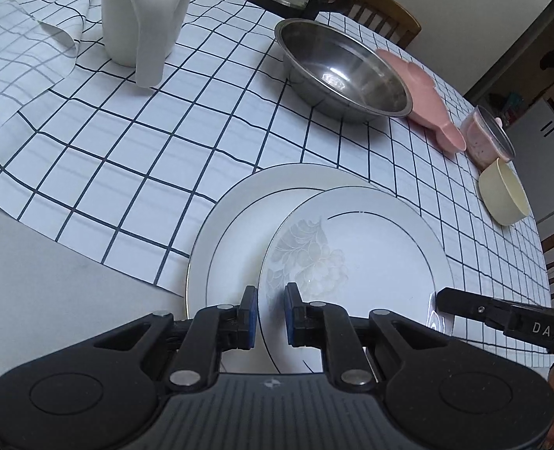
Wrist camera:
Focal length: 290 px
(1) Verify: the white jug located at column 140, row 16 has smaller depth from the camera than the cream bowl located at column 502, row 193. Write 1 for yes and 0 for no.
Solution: 1
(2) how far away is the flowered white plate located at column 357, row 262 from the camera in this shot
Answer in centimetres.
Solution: The camera is separated from the flowered white plate located at column 357, row 262 by 19.4 cm.
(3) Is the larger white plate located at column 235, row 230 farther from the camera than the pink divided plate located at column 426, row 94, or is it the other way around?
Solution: Between the larger white plate located at column 235, row 230 and the pink divided plate located at column 426, row 94, the object deeper in the scene is the pink divided plate.
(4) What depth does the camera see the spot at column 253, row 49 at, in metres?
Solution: The distance from the camera to the spot at column 253, row 49 is 0.328 m.
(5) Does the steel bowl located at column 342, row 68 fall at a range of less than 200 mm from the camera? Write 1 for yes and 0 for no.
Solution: 0
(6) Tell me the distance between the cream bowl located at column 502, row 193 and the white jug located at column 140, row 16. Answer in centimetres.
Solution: The Euclidean distance from the cream bowl located at column 502, row 193 to the white jug located at column 140, row 16 measures 50.2 cm.
